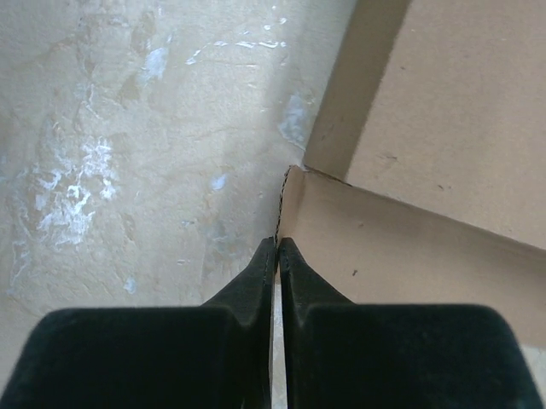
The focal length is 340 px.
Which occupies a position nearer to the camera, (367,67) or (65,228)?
(367,67)

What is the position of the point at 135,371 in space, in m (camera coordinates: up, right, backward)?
(-0.015, -0.013, -0.031)

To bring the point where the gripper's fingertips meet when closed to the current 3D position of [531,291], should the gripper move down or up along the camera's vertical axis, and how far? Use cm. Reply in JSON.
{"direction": "down", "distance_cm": 3.1}

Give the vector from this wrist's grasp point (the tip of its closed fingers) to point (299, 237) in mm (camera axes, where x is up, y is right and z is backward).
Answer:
(2, 11, -20)

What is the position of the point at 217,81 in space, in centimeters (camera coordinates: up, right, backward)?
(6.0, -2.8, -15.5)

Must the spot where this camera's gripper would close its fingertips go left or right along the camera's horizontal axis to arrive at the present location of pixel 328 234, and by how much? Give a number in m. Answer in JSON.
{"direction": "right", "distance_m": 0.026}

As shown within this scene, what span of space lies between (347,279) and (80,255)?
136mm

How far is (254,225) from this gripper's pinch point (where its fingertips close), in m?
0.03

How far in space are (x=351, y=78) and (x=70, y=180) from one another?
13.4cm

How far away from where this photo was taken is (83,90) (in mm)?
148

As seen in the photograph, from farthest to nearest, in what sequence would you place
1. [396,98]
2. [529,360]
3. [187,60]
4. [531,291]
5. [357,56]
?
[529,360] > [531,291] > [187,60] > [357,56] > [396,98]

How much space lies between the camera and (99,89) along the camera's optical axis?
0.489 feet

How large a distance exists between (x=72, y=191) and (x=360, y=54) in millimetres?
142

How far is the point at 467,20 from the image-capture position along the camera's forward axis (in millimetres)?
101

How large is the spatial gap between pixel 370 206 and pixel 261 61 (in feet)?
0.29

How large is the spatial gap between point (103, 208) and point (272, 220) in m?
0.08

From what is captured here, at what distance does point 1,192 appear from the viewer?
0.15 metres

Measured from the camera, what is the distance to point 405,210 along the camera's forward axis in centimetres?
16.8

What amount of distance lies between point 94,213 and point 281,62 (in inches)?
4.53

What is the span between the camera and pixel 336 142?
12.8 cm

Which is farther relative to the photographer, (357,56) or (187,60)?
(187,60)

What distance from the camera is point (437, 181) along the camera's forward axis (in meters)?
0.11

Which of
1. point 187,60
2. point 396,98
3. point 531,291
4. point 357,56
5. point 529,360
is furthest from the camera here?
point 529,360

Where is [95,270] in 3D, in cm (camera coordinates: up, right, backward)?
(-3.1, -9.2, -16.7)

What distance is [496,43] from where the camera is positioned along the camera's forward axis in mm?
103

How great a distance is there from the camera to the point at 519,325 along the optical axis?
0.19 m

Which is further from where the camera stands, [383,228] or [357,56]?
[383,228]
